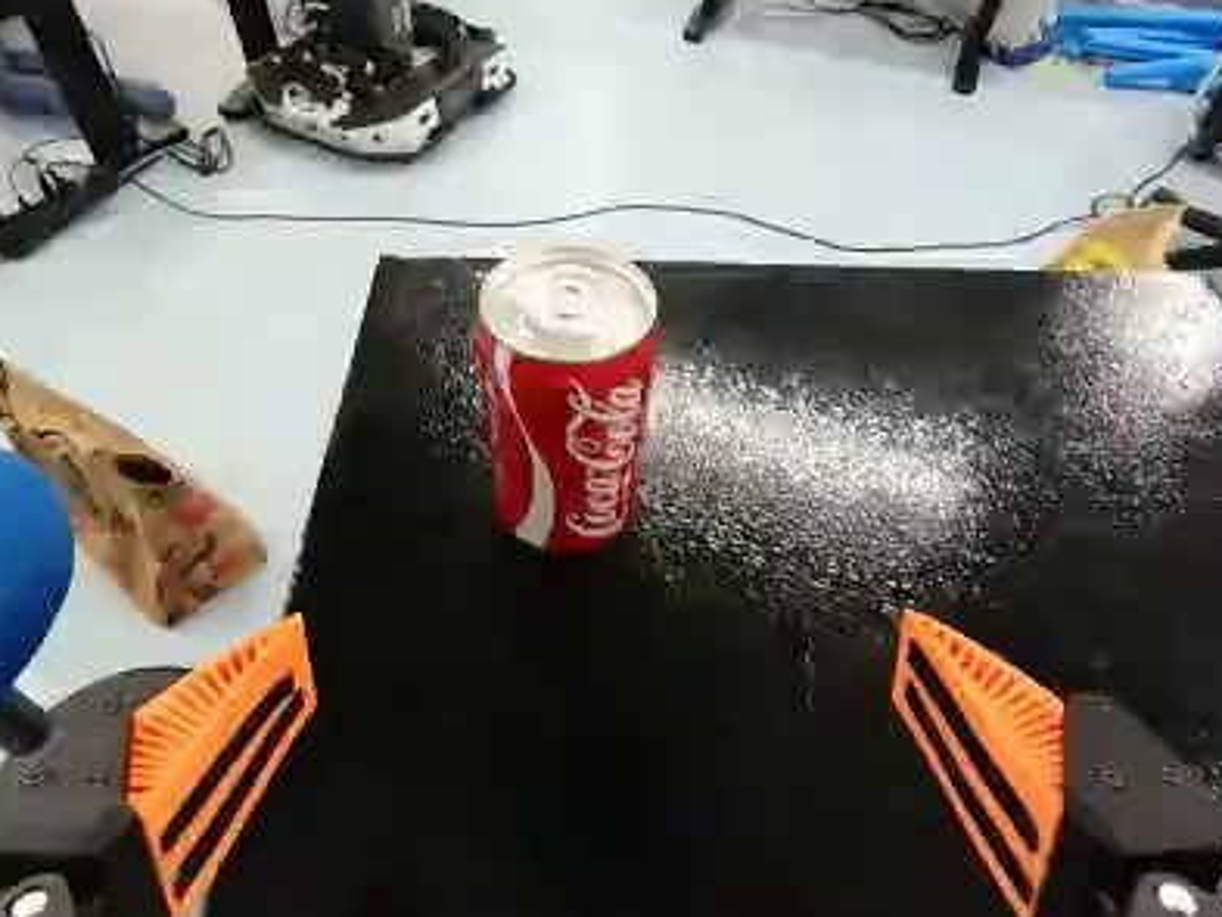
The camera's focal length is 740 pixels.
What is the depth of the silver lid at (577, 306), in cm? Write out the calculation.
Real size ≈ 5.4 cm
Opposite edges: (480, 306), (654, 306)
Apparent size = 654 - 480 = 174 px
Distance = focal length · real size / apparent size = 740 · 5.4 / 174 = 23.0 cm
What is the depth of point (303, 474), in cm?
129.7
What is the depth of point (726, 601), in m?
0.284
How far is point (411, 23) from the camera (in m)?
2.052
